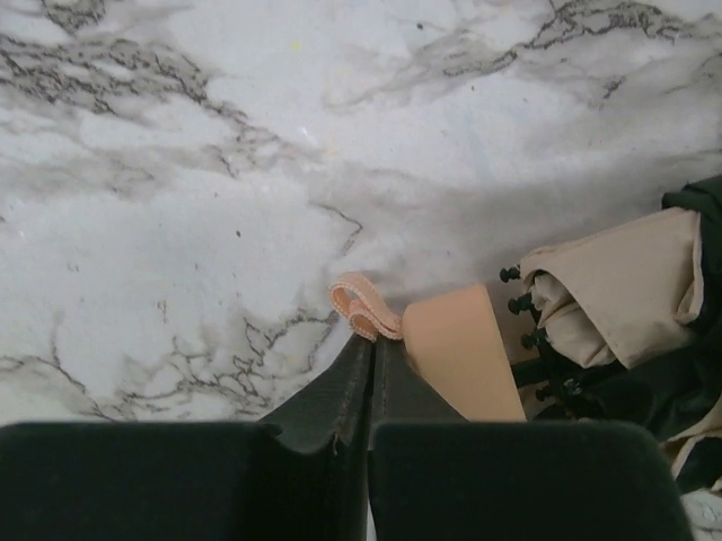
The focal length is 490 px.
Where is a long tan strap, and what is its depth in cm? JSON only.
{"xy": [359, 303], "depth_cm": 14.1}
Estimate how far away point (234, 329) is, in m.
0.155
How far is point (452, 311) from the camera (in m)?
0.123
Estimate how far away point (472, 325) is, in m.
0.121
